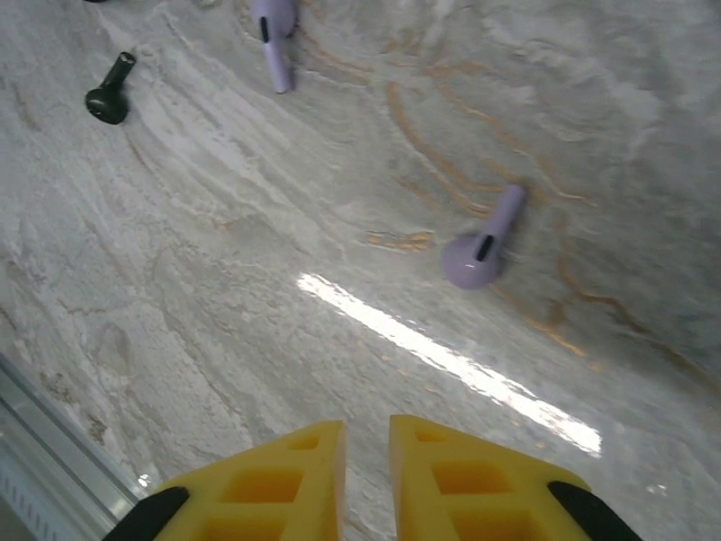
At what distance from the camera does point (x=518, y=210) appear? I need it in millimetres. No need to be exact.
Roughly 125 mm from the viewpoint.
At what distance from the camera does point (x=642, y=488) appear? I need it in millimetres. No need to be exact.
Roughly 121 mm from the viewpoint.
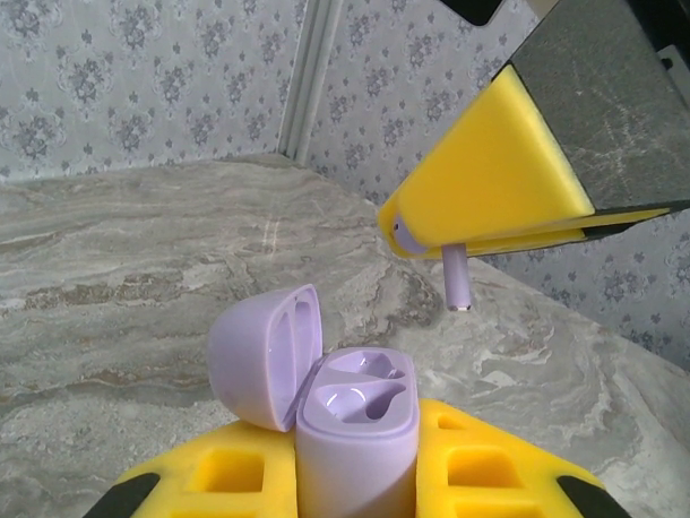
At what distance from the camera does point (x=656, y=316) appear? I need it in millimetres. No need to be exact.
Roughly 584 mm from the viewpoint.
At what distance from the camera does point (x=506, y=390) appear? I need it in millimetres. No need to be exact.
Roughly 397 mm from the viewpoint.
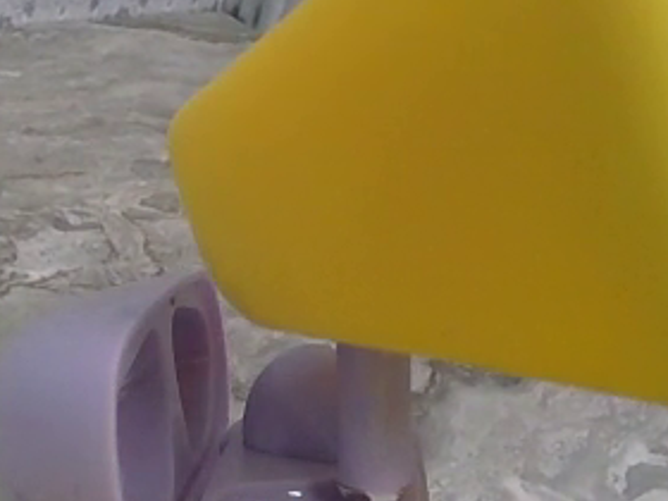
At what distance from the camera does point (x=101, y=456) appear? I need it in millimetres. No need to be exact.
Roughly 63 mm from the viewpoint.
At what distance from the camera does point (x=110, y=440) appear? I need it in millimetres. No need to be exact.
Roughly 62 mm from the viewpoint.
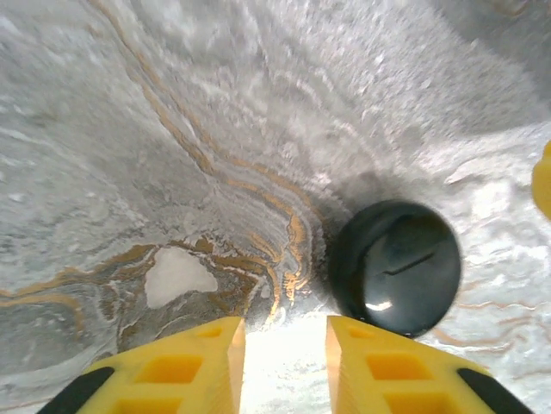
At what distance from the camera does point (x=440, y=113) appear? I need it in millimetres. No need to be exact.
Roughly 134 mm from the viewpoint.
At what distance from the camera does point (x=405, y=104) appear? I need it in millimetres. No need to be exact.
Roughly 128 mm from the viewpoint.
